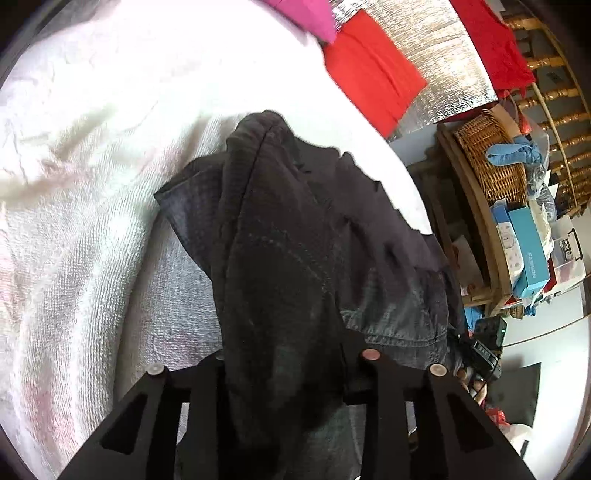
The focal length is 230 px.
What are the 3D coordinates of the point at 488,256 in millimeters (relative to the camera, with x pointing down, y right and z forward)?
(10, 632, 533)

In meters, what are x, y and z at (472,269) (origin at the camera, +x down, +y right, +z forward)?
(0.071, 0.790, 0.773)

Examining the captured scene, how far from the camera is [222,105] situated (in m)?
0.170

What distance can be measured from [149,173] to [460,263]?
113.0 centimetres

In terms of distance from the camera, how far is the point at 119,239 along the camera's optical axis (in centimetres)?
9.0

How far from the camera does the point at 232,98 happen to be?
0.600 ft

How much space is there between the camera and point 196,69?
0.161 metres

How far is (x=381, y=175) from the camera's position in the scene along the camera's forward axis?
1.348 feet

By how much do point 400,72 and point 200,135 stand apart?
79.3 centimetres

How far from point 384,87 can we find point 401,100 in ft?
0.318

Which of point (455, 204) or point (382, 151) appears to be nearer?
point (382, 151)

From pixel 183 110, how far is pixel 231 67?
132 millimetres

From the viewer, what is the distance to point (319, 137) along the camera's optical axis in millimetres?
281

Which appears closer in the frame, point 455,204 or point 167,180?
point 167,180

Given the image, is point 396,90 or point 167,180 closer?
point 167,180

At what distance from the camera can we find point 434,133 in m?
0.805

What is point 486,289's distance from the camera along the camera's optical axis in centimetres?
56.0
